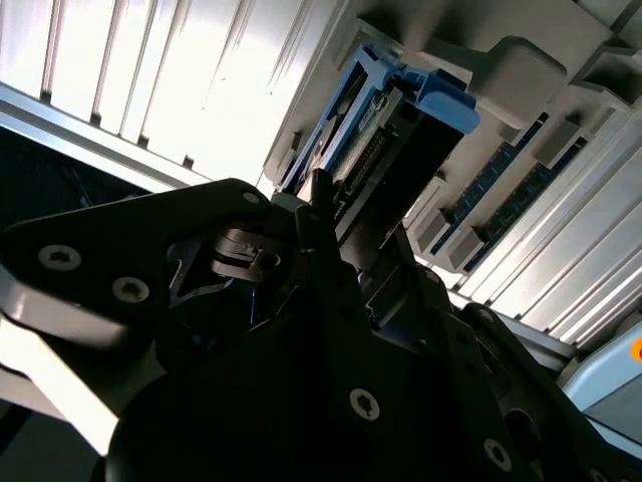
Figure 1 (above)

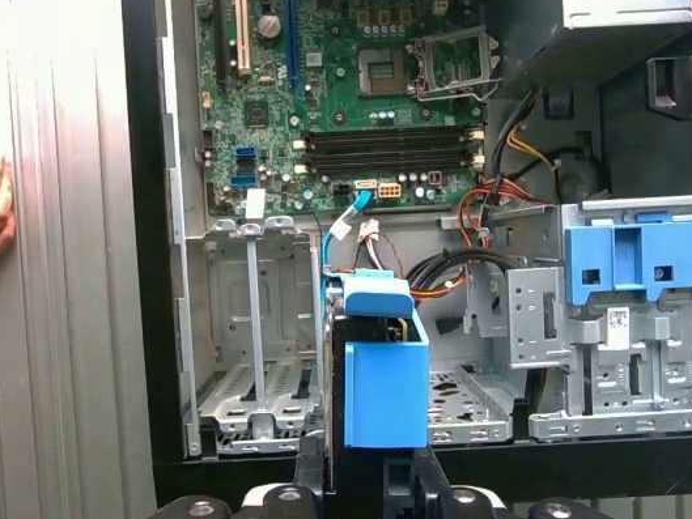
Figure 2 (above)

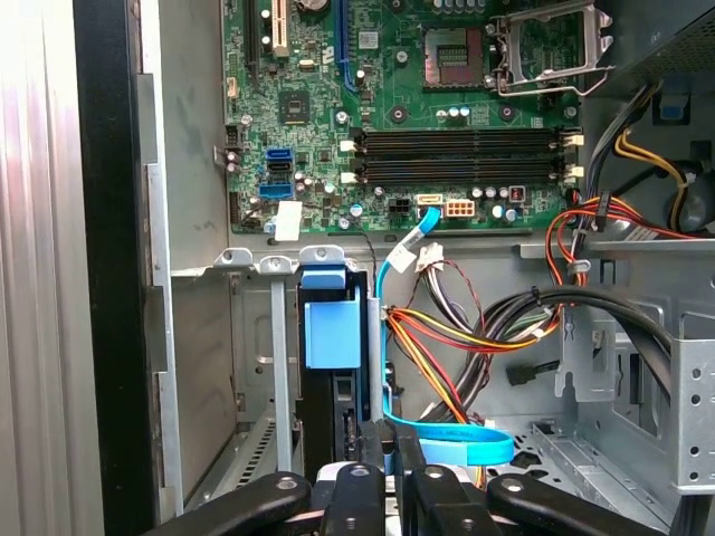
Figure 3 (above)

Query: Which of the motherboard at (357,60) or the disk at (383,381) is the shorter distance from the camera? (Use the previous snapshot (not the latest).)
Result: the disk
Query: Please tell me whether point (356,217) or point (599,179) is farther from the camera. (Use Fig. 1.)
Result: point (599,179)
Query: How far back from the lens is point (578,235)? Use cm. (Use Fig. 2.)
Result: approx. 30.2 cm
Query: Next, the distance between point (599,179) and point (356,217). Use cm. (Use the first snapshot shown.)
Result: approx. 30.8 cm
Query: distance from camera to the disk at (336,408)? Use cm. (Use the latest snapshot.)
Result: approx. 17.8 cm
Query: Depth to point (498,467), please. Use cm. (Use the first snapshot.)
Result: approx. 6.5 cm
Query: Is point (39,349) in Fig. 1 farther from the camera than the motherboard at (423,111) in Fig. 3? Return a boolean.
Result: false
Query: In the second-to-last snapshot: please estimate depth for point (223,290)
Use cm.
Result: approx. 46.5 cm
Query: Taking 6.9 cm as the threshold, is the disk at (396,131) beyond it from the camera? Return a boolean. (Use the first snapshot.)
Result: true
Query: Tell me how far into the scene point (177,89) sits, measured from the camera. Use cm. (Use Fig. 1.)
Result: approx. 30.9 cm
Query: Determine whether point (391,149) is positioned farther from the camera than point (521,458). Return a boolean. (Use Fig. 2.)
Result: true
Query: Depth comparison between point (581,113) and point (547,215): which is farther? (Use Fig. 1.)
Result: point (547,215)
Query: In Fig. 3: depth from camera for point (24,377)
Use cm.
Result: approx. 33.7 cm
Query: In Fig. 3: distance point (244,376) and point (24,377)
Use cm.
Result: approx. 17.3 cm
